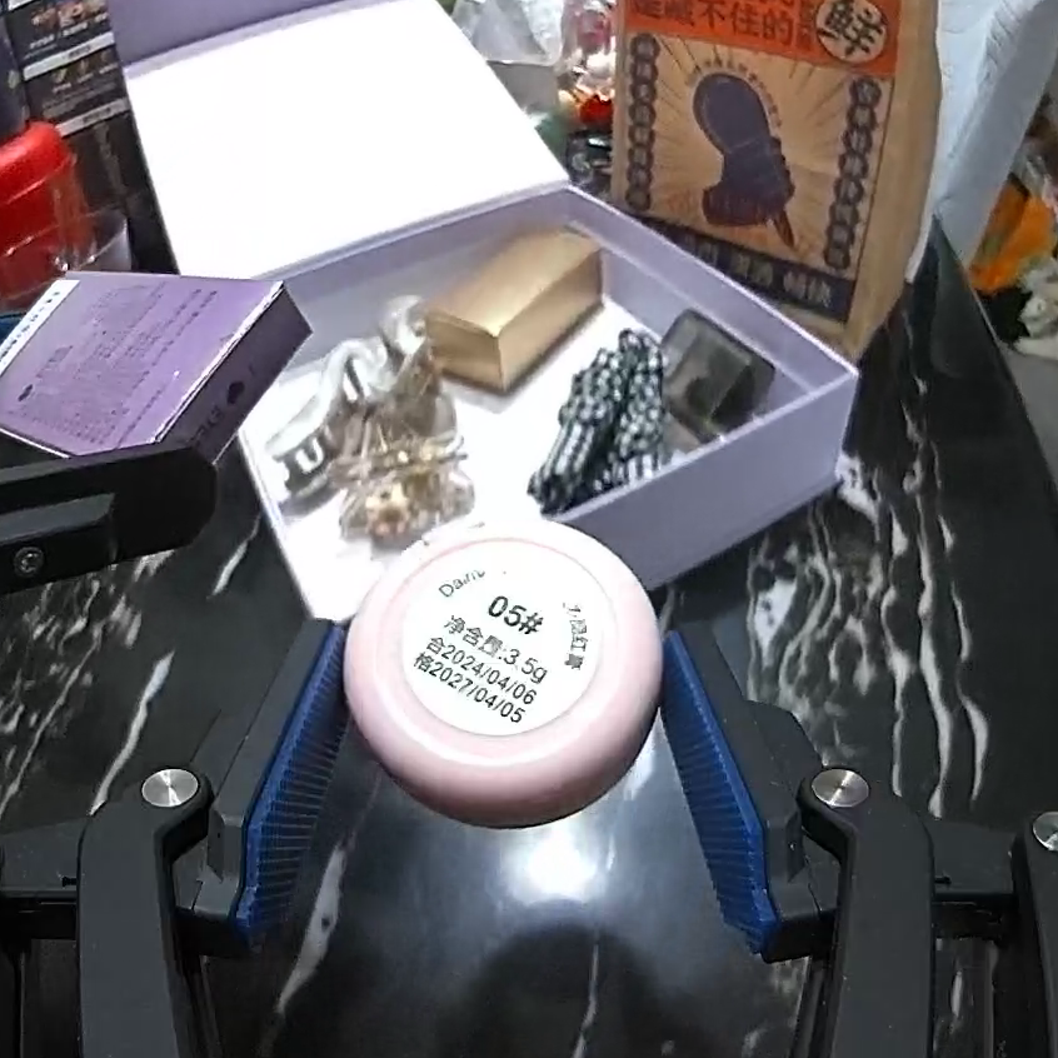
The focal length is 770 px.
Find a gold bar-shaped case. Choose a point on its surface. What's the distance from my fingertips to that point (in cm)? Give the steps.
Where the fingertips would meet: pixel (513, 645), depth ≈ 12.9 cm
Gold bar-shaped case: pixel (517, 319), depth ≈ 36.1 cm
Ahead = object depth - fingertip depth = 36.1 - 12.9 = 23.2 cm
Right of the fingertips ≈ 0.4 cm
Down from the fingertips ≈ -9.0 cm
Total distance = sqrt(ahead^2 + right^2 + down^2) = sqrt(23.2^2 + 0.4^2 + (-9.0)^2) = 24.9 cm
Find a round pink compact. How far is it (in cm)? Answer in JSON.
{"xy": [504, 682], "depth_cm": 10.4}
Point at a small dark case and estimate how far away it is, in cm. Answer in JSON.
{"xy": [710, 363], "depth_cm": 31.6}
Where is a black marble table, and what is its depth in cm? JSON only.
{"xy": [923, 607], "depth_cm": 25.8}
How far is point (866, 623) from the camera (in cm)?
25.7
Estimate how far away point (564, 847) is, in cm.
21.1
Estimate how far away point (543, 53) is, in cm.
53.6
